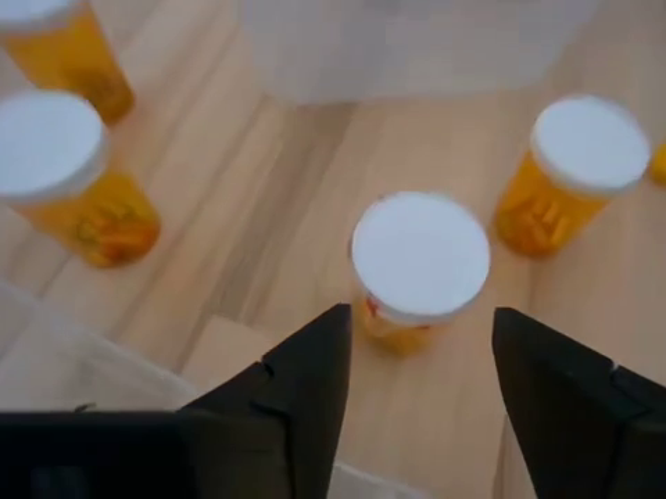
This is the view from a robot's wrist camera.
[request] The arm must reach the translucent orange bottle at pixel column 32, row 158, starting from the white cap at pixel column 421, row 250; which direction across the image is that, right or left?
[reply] Left
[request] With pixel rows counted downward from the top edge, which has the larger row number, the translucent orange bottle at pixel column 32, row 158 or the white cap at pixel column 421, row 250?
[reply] The white cap
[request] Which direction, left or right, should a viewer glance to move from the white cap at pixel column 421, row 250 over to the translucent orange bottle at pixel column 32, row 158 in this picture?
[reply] Left
